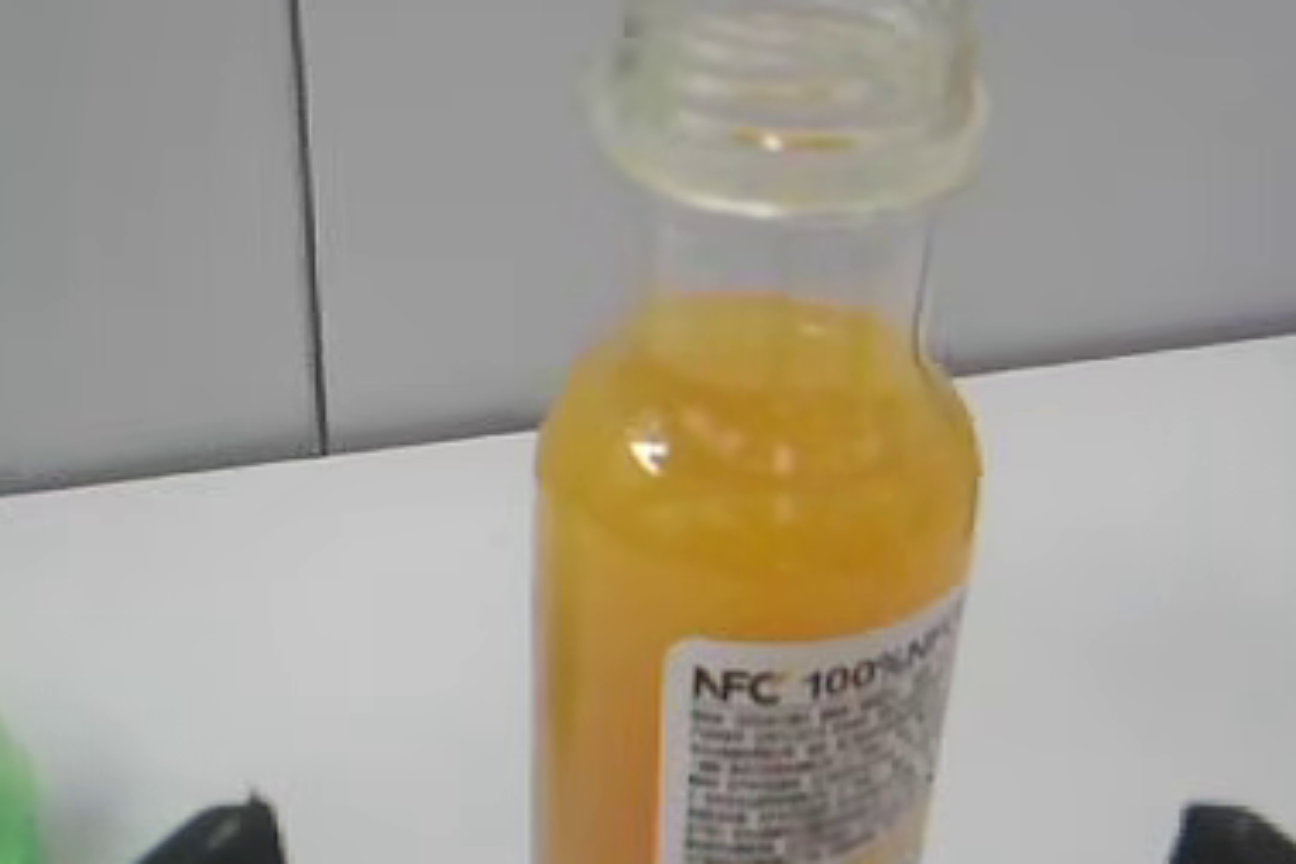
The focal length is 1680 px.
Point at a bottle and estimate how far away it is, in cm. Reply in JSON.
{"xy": [759, 471], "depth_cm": 17.2}
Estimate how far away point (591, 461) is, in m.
0.180
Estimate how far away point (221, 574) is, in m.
0.370
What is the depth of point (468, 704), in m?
0.336
